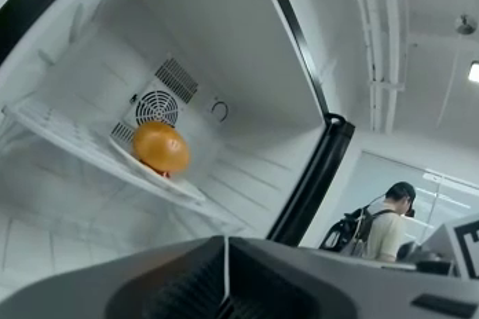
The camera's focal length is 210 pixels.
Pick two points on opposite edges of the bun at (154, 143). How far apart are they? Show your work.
True span ≈ 8.3 cm
Edge pixels: (134, 132), (188, 163)
Apparent span = √((188 − 134)² + (163 − 132)²) = 62 px
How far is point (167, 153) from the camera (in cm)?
25.8
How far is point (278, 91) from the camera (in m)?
0.349
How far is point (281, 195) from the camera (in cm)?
34.4
